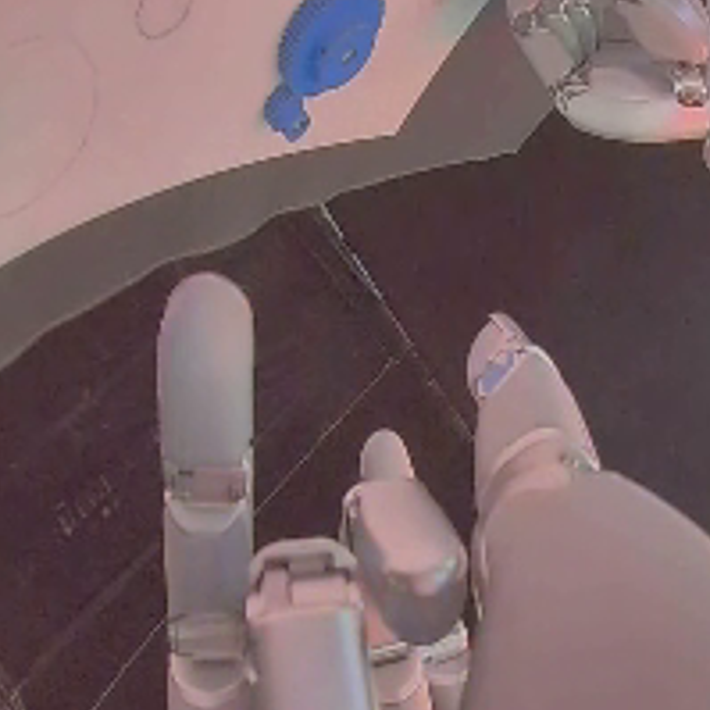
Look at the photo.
How far back from the lens is point (x=590, y=183)?
~0.905 meters
Find the distance between point (x=265, y=508) and the camera.
~0.801 meters
As seen in the photo, which lies farther from the camera: point (x=454, y=94) or point (x=479, y=280)?
point (x=479, y=280)
What distance is point (x=322, y=437) from the camera at?
~0.905 meters
Please tell me the depth of point (x=290, y=465) as seen from the camera.
~0.849 meters
